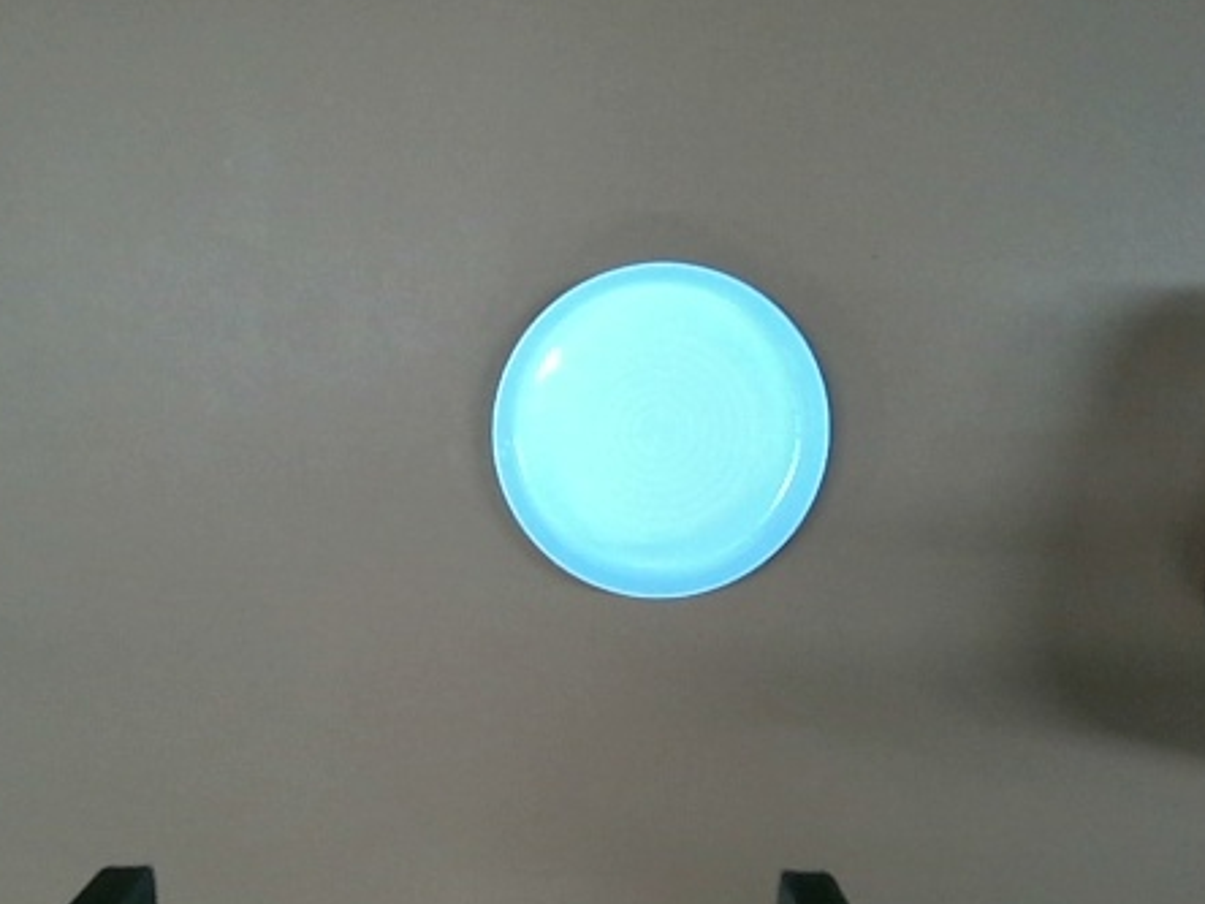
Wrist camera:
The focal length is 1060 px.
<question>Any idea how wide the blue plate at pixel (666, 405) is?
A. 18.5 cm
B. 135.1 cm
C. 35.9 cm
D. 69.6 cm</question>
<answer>A. 18.5 cm</answer>
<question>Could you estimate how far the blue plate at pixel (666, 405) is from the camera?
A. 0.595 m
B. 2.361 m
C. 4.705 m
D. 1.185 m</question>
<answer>A. 0.595 m</answer>
